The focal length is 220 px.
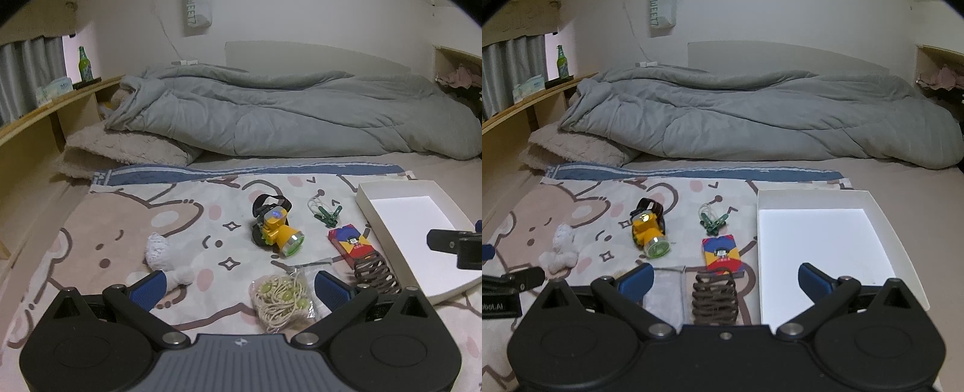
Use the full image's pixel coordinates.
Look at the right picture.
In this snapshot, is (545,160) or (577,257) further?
(545,160)

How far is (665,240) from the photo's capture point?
384 mm

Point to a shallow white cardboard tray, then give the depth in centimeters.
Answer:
(828, 241), 40.7 centimeters

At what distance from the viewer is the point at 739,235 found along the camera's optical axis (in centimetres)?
44.2

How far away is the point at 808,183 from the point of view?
1.791 feet

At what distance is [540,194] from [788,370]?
2.496 feet

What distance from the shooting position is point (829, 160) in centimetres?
68.9

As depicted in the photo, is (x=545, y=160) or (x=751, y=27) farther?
(x=751, y=27)

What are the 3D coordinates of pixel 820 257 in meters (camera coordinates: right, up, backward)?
(0.166, -0.087, -0.379)

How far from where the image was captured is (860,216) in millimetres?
455

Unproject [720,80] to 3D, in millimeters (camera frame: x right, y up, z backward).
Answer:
(-32, 544, -838)

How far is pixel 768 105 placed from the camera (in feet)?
2.31

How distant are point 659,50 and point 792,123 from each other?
84.0 cm

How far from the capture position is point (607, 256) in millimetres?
393

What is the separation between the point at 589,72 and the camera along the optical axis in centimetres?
97.6

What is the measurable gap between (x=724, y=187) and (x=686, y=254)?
0.20 m

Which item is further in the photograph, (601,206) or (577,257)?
(601,206)

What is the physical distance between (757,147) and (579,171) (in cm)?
57.2
